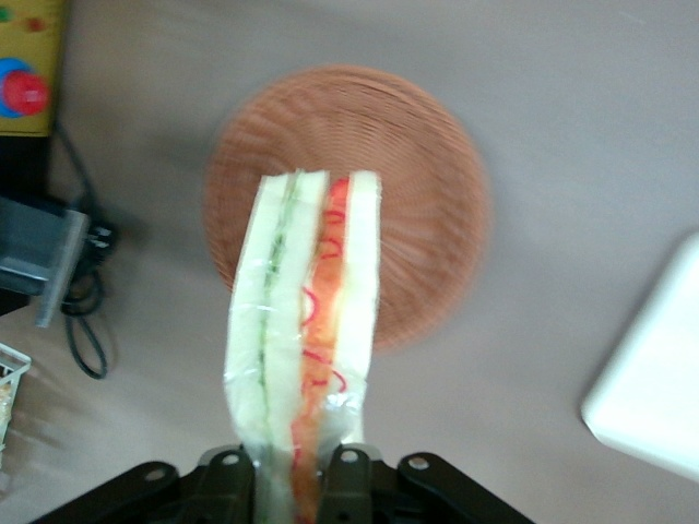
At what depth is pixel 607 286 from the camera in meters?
0.47

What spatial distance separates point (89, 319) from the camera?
1.861 ft

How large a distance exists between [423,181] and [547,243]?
0.15 meters

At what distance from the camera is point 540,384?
50.6cm

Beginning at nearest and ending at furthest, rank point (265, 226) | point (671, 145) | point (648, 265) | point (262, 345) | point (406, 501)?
point (406, 501) < point (262, 345) < point (265, 226) < point (671, 145) < point (648, 265)

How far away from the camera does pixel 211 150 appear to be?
1.596 feet

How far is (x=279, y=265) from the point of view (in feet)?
0.45

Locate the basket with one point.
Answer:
(425, 209)

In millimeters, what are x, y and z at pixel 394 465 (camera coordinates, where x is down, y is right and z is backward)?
(260, 55, -554)

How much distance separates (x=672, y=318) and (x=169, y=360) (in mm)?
609

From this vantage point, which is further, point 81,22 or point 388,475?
point 81,22

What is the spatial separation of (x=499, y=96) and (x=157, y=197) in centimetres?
40.4

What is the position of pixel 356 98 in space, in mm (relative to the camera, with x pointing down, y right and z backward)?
(-168, 4, -421)

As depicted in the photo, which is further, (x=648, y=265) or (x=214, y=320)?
(x=214, y=320)

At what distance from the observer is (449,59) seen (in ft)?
1.41

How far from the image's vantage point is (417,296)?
1.517 ft

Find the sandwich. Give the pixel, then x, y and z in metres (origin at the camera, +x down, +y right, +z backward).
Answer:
[306, 328], at (0.018, -0.014, -0.125)

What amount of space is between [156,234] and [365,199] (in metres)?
0.45

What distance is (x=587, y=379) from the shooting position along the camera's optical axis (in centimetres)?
49.6
